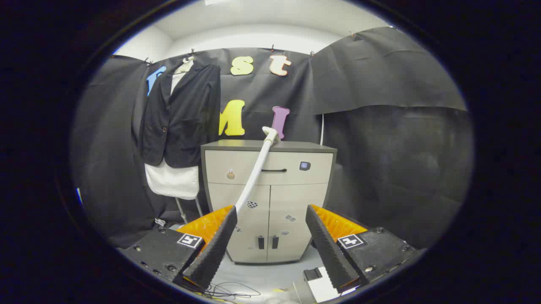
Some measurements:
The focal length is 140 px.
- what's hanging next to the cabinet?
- a dark jacket is hanging to the left of the cabinet, with something white showing below it.
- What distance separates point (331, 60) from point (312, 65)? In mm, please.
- 273mm
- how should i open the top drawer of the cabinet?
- grip the dark handle and pull gently
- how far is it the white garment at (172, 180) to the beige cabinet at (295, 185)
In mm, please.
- 570mm
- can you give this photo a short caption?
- gripper facing a cabinet and hanging clothes
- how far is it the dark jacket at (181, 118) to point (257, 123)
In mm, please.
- 630mm
